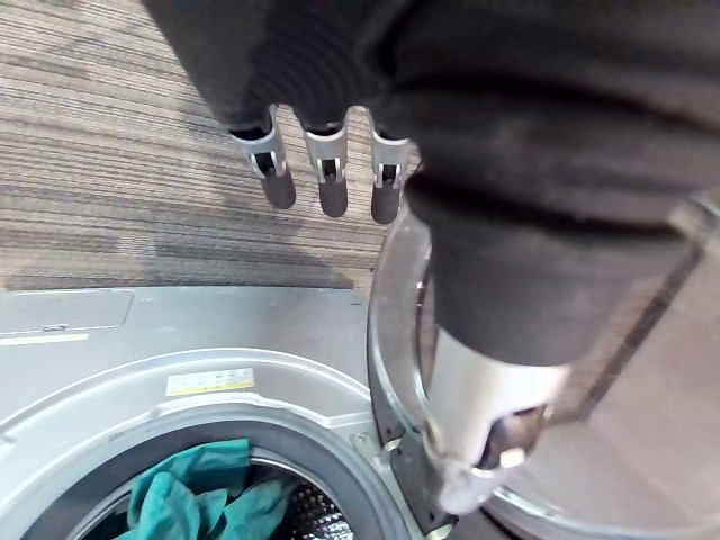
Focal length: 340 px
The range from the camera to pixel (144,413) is 0.34 m.
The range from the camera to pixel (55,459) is 0.29 m.
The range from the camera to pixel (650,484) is 0.12 m.
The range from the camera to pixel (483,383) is 0.07 m.
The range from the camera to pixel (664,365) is 0.15 m.
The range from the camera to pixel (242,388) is 0.39 m.
